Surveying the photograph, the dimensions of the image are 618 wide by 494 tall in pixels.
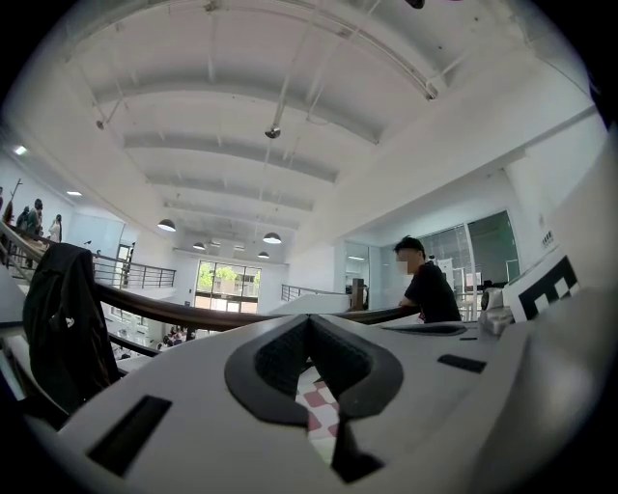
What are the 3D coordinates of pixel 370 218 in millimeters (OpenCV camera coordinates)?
(945, -419, 2136)

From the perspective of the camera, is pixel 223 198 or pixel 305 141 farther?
pixel 223 198

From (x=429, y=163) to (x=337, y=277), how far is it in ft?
8.922

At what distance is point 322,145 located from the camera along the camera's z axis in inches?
95.91

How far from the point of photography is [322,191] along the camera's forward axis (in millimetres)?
3806

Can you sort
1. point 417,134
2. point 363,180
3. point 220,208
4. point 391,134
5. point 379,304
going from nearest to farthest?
1. point 417,134
2. point 391,134
3. point 363,180
4. point 379,304
5. point 220,208

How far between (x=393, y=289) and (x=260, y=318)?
387.3 centimetres

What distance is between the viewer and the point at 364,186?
232.3 cm

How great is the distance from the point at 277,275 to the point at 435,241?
228.42 inches

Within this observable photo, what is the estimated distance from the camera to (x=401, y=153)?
159.9 cm

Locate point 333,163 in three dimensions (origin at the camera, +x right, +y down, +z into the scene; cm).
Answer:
(52.9, -177.8, 288.6)

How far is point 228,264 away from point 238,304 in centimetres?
181.5

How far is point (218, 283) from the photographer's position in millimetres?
5733

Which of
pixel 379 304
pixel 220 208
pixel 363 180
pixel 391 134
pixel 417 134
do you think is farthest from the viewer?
pixel 220 208

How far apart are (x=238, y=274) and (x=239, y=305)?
138.8cm

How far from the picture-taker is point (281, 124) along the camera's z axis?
6.667 ft

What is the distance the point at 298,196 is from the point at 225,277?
4767 millimetres

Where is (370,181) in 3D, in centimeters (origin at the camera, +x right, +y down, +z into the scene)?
(100.6, -105.1, 218.6)

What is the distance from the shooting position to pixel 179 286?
5.428 meters

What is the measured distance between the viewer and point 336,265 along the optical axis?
3.321 meters

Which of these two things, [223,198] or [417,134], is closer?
[417,134]

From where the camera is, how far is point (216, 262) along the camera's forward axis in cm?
581.2

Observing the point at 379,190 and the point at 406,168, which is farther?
the point at 379,190
